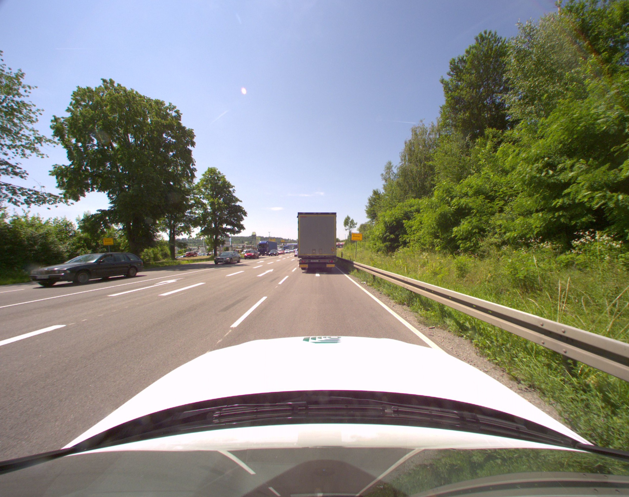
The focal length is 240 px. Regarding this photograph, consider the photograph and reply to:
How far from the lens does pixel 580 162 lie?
6026 millimetres

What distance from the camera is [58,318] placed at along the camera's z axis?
534cm

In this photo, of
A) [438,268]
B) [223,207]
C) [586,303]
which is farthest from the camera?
[223,207]

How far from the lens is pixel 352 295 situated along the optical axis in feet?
25.6

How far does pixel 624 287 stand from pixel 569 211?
305cm

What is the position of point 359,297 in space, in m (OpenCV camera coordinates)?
(1.30, 1.58, 7.53)

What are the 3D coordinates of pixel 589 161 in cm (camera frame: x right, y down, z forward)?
(689, -216, 598)

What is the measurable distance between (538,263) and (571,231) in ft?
7.46

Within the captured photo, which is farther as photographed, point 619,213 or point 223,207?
point 223,207

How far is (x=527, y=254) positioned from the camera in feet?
21.9

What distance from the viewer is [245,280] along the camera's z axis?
1190 cm

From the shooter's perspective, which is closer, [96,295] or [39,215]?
[96,295]

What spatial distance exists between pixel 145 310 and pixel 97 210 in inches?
908

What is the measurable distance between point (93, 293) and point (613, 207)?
15430 millimetres

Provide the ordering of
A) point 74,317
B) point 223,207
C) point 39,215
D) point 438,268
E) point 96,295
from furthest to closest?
1. point 223,207
2. point 39,215
3. point 438,268
4. point 96,295
5. point 74,317

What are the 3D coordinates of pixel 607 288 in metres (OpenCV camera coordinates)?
(5.37, 0.76, 4.39)

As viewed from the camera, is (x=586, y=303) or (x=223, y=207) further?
(x=223, y=207)

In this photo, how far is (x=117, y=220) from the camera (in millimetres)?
20983

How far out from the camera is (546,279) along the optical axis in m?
5.38

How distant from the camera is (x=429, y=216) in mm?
13013

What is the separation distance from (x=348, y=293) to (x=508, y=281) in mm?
4547

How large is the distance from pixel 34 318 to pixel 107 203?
26.0 meters

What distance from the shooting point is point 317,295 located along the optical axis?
311 inches
